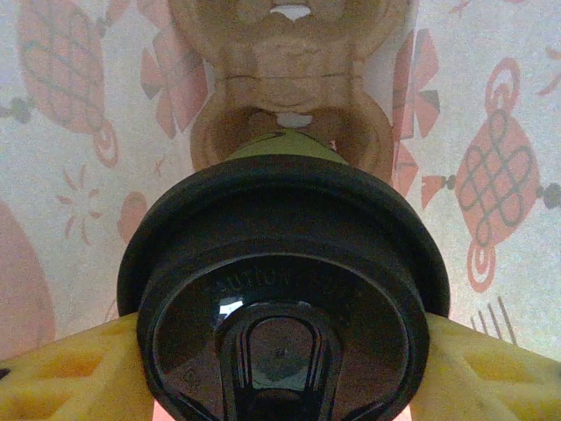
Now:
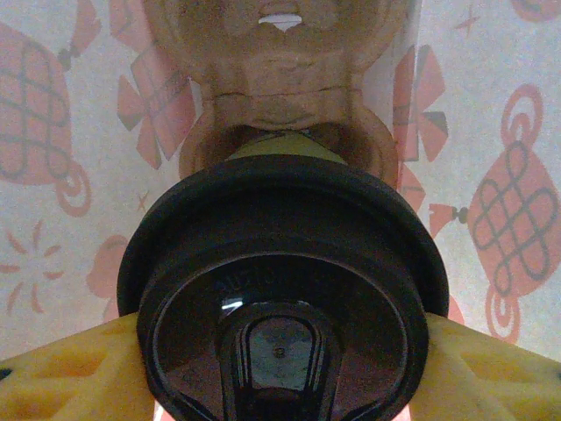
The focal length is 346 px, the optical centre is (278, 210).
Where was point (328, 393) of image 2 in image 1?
moved
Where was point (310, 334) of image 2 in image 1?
moved
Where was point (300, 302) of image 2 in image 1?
moved
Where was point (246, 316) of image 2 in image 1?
moved
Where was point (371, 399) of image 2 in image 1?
moved
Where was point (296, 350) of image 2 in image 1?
moved
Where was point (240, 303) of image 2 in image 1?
moved
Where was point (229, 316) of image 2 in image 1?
moved
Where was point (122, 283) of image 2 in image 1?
on the gripper
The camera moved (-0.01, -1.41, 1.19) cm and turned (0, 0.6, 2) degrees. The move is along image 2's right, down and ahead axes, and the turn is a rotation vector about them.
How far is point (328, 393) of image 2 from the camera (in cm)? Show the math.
Same point in image 1: it moved, so can't triangulate
Estimated depth ~ 8.0 cm
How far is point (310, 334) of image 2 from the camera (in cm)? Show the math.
Same point in image 1: it moved, so can't triangulate
Estimated depth ~ 7.4 cm
